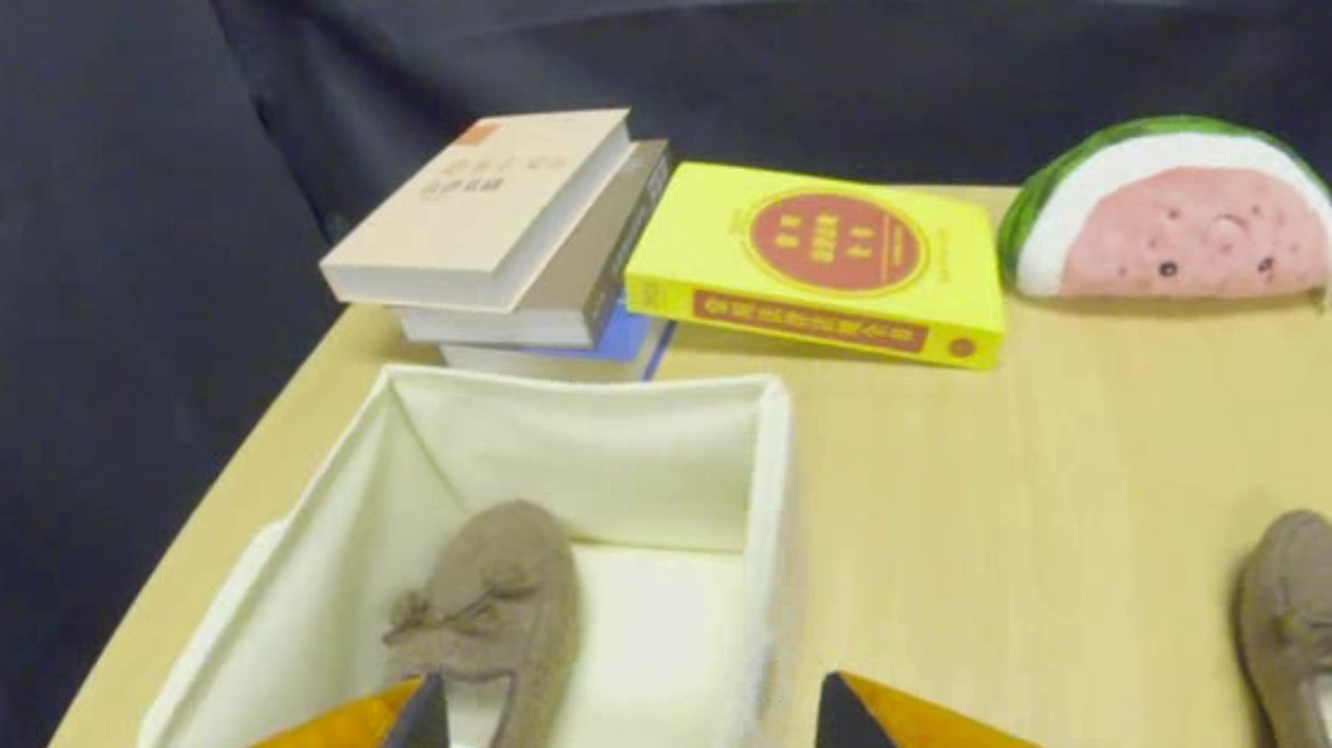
Query: Can u tell how long the yellow book is
[centimeters] Round it. Leave out the unit.
Result: 27
Query: What depth would a depth sensor at the camera report for the watermelon plush (centimeters)? Round it. Leave out the unit.
Result: 46
Query: Can you estimate how far the watermelon plush at pixel x=1171, y=217 is from the yellow book at pixel x=825, y=260 (centimeters)? Round it. Leave out the unit.
Result: 27
